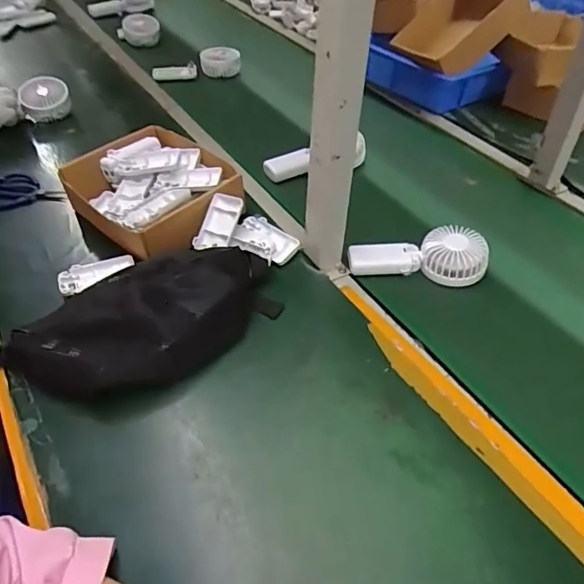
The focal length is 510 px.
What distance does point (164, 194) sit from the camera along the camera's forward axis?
0.693 meters

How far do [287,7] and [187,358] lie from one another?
1.200 m

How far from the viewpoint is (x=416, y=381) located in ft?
1.839

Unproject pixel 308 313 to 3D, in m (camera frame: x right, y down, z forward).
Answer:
(0.020, 0.026, 0.617)

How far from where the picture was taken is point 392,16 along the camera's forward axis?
1.064 metres

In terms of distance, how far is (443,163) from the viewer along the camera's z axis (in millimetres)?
919

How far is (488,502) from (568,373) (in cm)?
20.4

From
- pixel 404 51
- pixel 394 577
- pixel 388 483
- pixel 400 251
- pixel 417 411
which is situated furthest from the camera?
pixel 404 51

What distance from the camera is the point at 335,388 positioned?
55.3 cm

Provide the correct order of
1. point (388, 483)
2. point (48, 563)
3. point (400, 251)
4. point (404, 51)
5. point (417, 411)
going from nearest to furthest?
point (48, 563), point (388, 483), point (417, 411), point (400, 251), point (404, 51)

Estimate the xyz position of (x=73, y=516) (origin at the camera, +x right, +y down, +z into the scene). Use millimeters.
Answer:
(-200, 205, 467)

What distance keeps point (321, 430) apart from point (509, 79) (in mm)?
874

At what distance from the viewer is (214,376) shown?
55.6 centimetres

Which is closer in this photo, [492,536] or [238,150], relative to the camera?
[492,536]

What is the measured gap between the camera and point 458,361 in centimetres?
63.7

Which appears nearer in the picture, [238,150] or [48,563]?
[48,563]

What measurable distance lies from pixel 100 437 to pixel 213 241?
0.281 meters

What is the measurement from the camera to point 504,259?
2.600ft

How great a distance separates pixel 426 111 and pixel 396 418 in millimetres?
723

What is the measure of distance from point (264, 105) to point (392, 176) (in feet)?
1.035

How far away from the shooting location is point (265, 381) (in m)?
0.557

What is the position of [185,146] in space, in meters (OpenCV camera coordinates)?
(-0.160, -0.219, 0.766)

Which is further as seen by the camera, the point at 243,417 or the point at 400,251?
the point at 400,251
